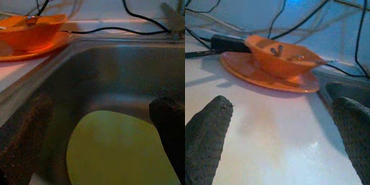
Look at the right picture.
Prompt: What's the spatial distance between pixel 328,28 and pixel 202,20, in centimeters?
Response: 38.3 cm

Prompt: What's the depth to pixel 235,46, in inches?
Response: 17.9 in

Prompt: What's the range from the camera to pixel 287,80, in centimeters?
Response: 37.5 cm

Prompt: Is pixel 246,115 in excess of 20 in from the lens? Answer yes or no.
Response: no

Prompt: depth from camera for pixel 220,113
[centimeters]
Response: 8.1 cm

